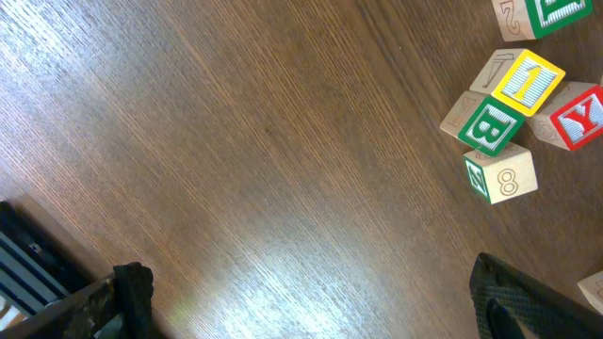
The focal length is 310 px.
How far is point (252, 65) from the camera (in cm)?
21.3
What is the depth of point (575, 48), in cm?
19.7
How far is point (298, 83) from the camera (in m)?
0.21
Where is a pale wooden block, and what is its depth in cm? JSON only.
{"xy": [503, 173], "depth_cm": 19.7}
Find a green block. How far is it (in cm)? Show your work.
Location: (493, 125)
Endpoints: (476, 148), (506, 106)
Apparent span = √((506 − 476)² + (148 − 106)²) = 52 px
Physical span ≈ 3.0 cm
Depth = focal length × physical span ÷ apparent span = 310 × 3.0 ÷ 52 = 17.9 cm
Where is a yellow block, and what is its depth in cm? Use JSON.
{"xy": [532, 78], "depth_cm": 17.7}
